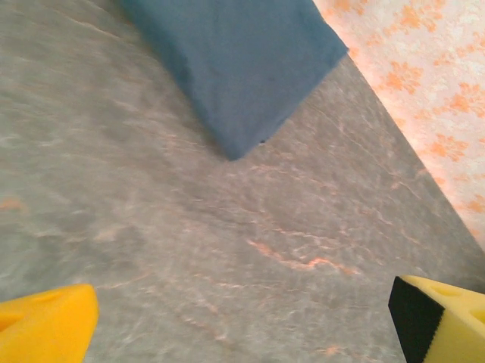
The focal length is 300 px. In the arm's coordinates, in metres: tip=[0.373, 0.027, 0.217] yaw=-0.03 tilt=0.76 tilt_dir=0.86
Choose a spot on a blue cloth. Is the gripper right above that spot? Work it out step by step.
Blue cloth: at (246, 60)
Where the gripper would land: (128, 243)
Gap right in the image ~ 0.108 m
Gap up in the image ~ 0.189 m
Image right, in the arm's axes = (cos(yaw), sin(yaw)) = (cos(-0.03), sin(-0.03)) = (1.000, -0.030)
Image up, in the arm's axes = (-sin(yaw), cos(yaw)) = (0.030, 1.000)
Move = gap right * image right + gap up * image up = 0.108 * (1.000, -0.030) + 0.189 * (0.030, 1.000) = (0.114, 0.186) m
Target = tip + move = (0.373, 0.027) + (0.114, 0.186) = (0.487, 0.213) m
Distance to move = sqrt(0.114**2 + 0.186**2) = 0.218 m
Lined up (within 0.02 m)? 0.218 >= 0.02, so no
